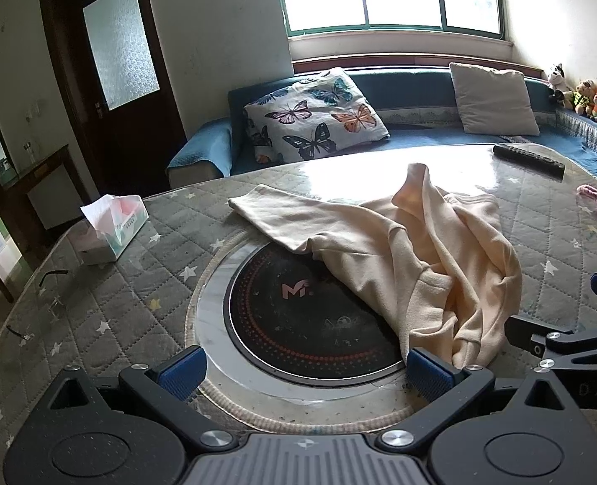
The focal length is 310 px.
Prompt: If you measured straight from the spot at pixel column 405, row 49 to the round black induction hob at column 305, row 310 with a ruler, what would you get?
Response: 258.4 cm.

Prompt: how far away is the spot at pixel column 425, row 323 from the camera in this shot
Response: 23.0 cm.

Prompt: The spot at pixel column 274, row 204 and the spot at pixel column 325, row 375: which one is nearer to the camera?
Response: The spot at pixel column 325, row 375.

